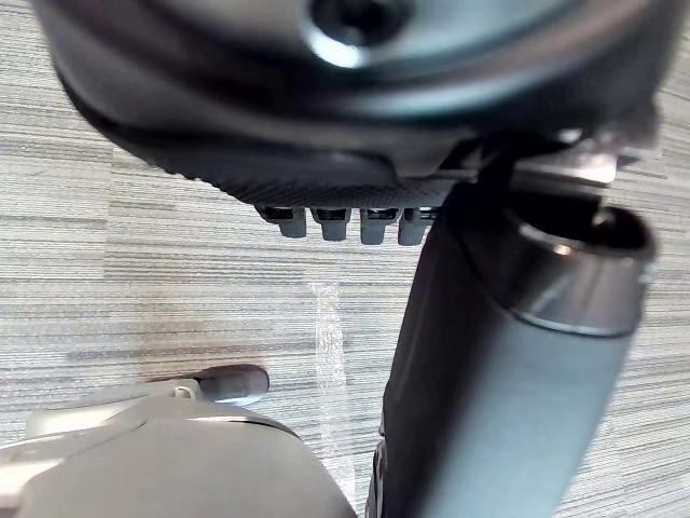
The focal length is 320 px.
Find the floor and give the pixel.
<129, 259>
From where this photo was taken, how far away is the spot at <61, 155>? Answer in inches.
19.0
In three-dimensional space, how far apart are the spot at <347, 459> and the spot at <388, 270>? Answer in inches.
13.0
